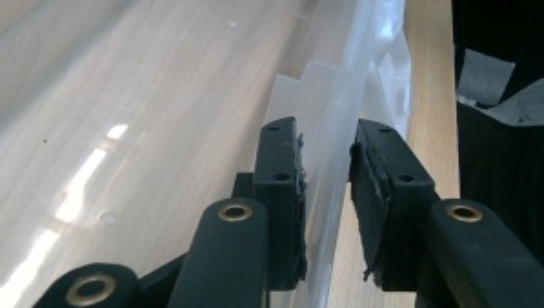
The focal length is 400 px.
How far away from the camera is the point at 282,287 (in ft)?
0.28

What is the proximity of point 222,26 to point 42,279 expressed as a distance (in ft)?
0.62

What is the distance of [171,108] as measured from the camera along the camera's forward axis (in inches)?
8.78

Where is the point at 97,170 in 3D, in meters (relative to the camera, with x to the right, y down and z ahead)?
(-0.082, 0.008, 0.192)

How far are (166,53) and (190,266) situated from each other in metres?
0.21

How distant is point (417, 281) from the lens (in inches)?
3.25

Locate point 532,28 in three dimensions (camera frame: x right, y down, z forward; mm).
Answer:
(278, -134, 405)

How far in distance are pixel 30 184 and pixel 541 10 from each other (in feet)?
1.51

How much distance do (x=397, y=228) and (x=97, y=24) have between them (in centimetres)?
23.8

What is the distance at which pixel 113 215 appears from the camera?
0.588 ft

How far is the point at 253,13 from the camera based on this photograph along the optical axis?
294 millimetres

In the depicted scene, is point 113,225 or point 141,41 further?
point 141,41

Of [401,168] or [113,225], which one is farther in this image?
[113,225]

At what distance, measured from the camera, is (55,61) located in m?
0.23

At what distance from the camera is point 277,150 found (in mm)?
94

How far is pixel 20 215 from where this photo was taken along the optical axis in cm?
17.2

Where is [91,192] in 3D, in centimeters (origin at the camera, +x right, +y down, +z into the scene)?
(-8.2, 1.7, 18.4)

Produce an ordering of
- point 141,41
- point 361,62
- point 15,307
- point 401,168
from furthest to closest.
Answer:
1. point 141,41
2. point 15,307
3. point 361,62
4. point 401,168

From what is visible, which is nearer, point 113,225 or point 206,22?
point 113,225

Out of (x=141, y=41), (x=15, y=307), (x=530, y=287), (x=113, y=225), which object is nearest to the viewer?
(x=530, y=287)

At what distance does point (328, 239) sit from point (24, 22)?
0.778 feet

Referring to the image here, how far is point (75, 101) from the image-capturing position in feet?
0.70

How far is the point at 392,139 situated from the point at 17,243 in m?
0.15
